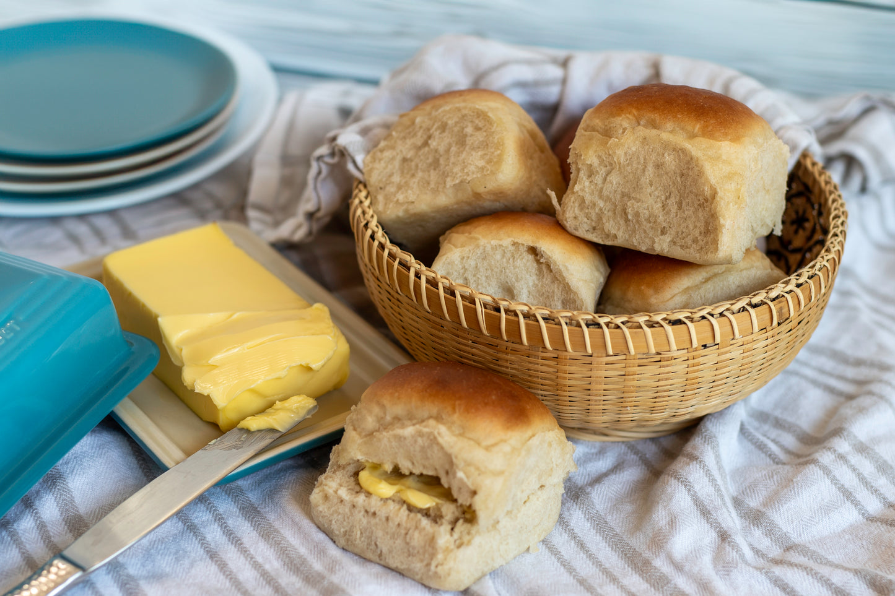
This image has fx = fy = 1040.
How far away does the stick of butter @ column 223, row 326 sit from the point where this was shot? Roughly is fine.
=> 424mm
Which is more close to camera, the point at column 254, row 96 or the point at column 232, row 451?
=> the point at column 232, row 451
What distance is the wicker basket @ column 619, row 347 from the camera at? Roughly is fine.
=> 383mm
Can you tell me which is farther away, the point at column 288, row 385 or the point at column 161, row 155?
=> the point at column 161, row 155
